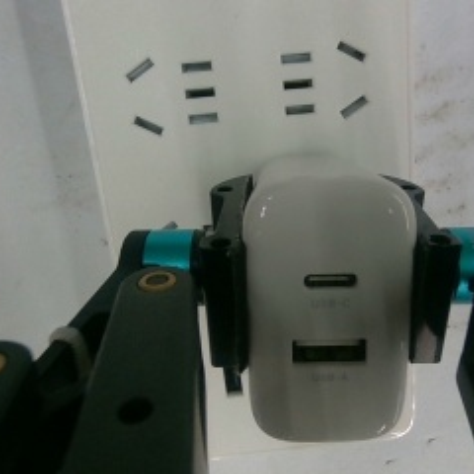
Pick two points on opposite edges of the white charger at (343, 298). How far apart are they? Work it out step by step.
Physical size ≈ 3.2 cm
Opposite edges: (247, 298), (409, 298)
Apparent size = 409 - 247 = 162 px
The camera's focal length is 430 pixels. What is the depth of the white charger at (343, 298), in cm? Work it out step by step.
Distance = focal length · physical size / apparent size = 430 · 3.2 / 162 = 8.5 cm
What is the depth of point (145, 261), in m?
0.081
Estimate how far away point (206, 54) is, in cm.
10.7
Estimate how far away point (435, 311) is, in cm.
8.3
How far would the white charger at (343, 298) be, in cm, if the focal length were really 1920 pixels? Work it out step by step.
Distance = focal length · physical size / apparent size = 1920 · 3.2 / 162 = 37.9 cm
